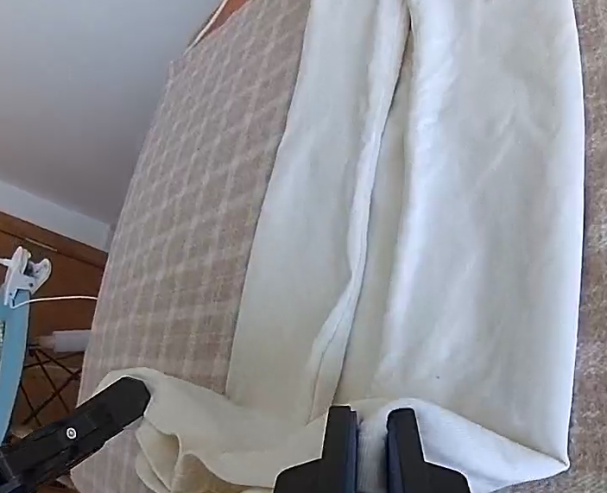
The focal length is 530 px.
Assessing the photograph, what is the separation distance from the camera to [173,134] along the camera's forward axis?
622 mm

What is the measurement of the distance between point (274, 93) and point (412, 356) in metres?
0.277

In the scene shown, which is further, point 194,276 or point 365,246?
point 194,276

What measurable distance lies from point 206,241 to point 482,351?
28.4cm

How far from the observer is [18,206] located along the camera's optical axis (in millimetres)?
1594

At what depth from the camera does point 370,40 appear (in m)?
0.318

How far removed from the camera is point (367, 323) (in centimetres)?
23.5

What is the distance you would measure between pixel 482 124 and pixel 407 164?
0.128ft

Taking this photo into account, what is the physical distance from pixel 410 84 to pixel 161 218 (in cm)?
33.7

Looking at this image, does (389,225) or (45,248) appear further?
(45,248)

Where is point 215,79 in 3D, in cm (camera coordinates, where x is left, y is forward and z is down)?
(9.8, 56.4, -18.3)

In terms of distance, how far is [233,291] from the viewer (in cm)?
36.4

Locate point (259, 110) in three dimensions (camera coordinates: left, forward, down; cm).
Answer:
(3.7, 43.1, -11.2)

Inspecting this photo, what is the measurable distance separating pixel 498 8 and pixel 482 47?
25 mm

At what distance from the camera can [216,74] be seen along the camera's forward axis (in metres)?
0.570

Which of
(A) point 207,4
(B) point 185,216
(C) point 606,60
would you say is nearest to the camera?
(C) point 606,60

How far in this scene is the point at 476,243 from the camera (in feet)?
0.676

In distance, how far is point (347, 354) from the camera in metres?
0.239

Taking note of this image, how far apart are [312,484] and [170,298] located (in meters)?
0.377

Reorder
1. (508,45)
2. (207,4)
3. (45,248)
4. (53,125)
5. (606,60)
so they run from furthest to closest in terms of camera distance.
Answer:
(45,248), (53,125), (207,4), (508,45), (606,60)

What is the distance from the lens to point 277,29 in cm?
46.8

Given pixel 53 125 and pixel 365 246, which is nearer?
pixel 365 246

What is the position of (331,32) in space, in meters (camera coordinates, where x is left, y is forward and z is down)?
(-0.016, 0.345, -0.146)
